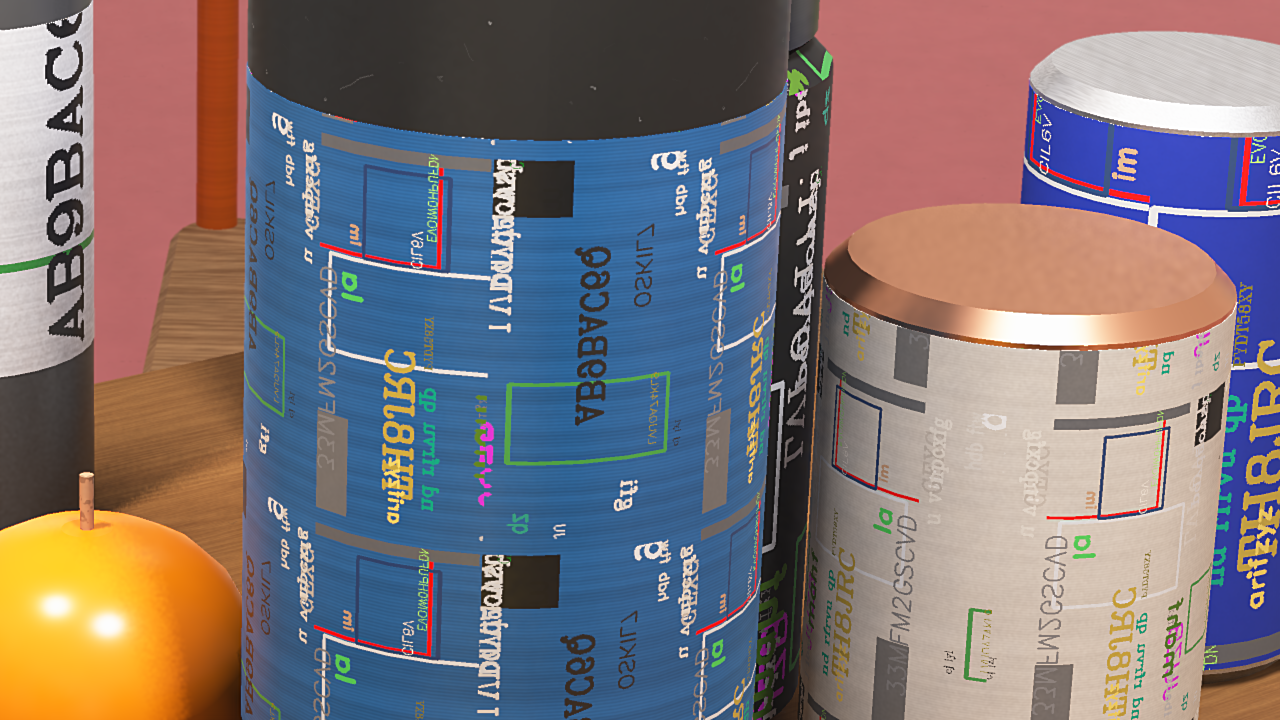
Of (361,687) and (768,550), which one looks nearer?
(361,687)

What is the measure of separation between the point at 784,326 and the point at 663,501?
0.112 meters

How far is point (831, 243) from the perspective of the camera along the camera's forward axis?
4.279 meters

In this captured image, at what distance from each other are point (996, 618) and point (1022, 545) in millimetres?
14

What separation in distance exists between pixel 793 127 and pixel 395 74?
0.137 m

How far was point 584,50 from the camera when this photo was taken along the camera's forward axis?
0.608 m

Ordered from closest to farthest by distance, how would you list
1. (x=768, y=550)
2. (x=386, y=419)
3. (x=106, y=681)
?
1. (x=386, y=419)
2. (x=106, y=681)
3. (x=768, y=550)

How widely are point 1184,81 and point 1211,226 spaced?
3.2cm

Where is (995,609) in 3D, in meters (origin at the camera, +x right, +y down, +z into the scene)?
(0.062, 0.044, 0.699)

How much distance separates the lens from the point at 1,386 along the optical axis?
2.763 feet

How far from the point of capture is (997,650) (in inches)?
27.61

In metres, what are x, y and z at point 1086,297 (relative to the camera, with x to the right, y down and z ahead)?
(0.078, -0.011, 0.695)

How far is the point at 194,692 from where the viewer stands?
70.0 centimetres

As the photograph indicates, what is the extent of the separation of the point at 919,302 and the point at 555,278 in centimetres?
9.5

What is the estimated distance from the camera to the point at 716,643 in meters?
0.659

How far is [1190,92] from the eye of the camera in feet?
2.566

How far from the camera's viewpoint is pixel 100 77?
479.1cm

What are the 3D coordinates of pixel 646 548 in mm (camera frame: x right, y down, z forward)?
(1, 30, 641)

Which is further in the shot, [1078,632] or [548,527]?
[1078,632]

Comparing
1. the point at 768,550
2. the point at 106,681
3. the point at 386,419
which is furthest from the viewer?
the point at 768,550

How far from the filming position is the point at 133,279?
13.338 ft

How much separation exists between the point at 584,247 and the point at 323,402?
51 millimetres

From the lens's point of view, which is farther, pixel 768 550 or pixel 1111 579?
pixel 768 550
